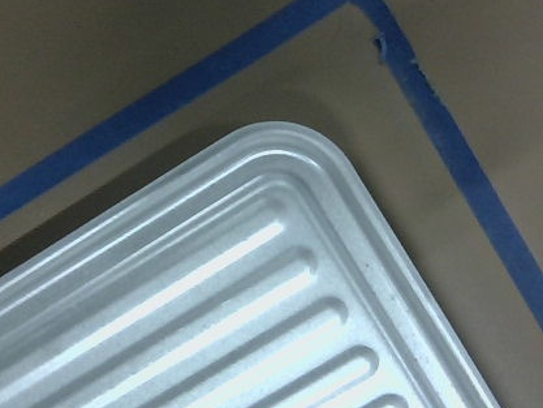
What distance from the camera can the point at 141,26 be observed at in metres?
0.204

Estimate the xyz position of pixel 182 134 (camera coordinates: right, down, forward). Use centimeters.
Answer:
(-3.0, -2.3, 20.6)

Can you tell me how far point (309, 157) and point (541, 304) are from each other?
0.309 feet

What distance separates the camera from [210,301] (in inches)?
8.19

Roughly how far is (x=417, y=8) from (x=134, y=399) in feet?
0.538

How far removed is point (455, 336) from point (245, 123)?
9.9 cm

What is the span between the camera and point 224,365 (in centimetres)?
21.0

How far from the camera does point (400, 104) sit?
0.663 feet

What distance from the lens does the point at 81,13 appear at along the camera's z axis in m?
0.205

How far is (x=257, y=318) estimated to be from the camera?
0.208 meters

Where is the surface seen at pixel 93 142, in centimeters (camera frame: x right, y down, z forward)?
(-6.1, -2.1, 20.8)

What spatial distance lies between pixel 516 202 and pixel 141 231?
12.7cm

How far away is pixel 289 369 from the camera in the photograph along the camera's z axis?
209 mm

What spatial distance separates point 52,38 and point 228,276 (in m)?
0.100

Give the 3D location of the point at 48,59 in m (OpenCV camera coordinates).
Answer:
(-0.075, -0.049, 0.206)

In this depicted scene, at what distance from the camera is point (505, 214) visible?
20.3 cm

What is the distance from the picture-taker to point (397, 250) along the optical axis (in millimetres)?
197
